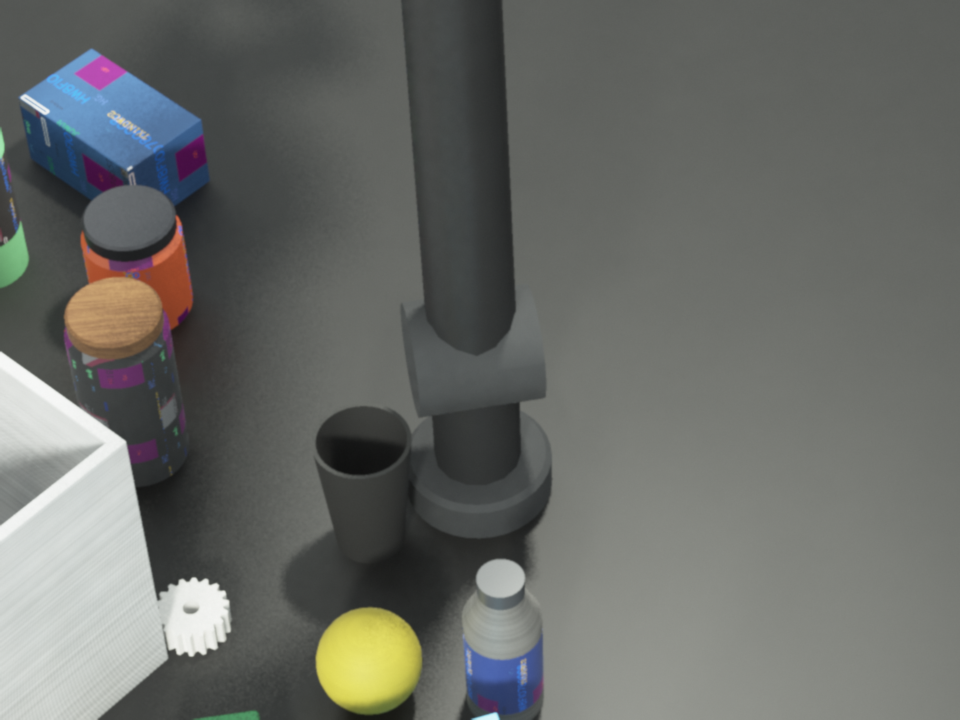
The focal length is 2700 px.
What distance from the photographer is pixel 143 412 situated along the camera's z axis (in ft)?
6.017

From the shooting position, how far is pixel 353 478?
5.780 feet

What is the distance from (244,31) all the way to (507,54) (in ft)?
0.718

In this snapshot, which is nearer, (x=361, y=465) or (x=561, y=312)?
(x=361, y=465)

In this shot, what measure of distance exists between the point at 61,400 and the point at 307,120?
549 millimetres

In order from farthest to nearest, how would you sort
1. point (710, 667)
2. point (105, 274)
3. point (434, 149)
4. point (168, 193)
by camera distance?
point (168, 193)
point (105, 274)
point (710, 667)
point (434, 149)

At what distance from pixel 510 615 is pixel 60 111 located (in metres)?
0.622

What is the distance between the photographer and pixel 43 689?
169.6 cm

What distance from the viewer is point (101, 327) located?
179.6cm

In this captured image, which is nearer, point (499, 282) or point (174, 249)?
point (499, 282)

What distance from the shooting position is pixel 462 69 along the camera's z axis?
5.202 ft

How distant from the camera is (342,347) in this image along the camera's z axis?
197.9cm

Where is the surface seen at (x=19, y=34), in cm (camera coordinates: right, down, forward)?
(-37.9, -26.8, 222.8)

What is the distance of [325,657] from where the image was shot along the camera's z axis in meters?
1.724

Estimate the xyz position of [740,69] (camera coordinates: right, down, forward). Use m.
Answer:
(0.209, -0.233, 2.172)

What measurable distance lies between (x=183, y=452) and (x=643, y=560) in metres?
0.332

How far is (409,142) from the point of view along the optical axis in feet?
6.974
